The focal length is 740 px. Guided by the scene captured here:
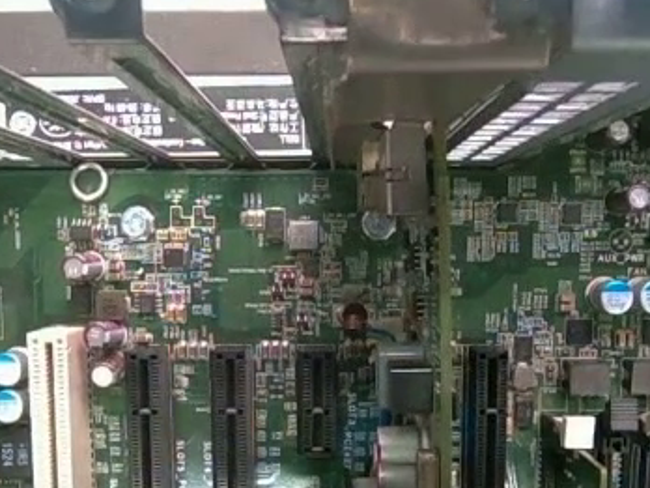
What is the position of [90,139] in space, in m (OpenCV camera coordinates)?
(-0.046, -0.020, 0.148)

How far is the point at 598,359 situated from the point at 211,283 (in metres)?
0.096

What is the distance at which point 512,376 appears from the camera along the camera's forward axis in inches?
6.99

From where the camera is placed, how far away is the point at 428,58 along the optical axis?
78 millimetres

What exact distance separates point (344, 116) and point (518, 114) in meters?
0.025

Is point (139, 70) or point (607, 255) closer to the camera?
point (139, 70)

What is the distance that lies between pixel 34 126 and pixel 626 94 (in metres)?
0.098

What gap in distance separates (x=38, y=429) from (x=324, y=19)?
131mm

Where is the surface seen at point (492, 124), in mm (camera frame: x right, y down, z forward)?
(26, -18, 114)

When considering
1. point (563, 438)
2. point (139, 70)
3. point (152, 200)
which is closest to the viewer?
point (139, 70)

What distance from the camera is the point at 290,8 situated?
73 millimetres

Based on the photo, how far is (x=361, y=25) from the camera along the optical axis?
0.245ft

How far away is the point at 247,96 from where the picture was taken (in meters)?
0.180

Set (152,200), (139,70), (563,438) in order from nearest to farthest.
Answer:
(139,70)
(563,438)
(152,200)

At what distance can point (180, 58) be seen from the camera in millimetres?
84

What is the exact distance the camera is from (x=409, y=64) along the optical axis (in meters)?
0.079

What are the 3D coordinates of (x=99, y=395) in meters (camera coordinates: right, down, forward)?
(-0.055, 0.037, 0.178)

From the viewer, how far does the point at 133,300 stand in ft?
0.590

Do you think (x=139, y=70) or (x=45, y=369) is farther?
(x=45, y=369)

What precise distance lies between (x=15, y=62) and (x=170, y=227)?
0.094 meters

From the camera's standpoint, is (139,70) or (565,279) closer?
(139,70)

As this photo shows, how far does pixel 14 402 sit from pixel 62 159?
58 mm

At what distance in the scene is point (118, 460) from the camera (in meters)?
0.179
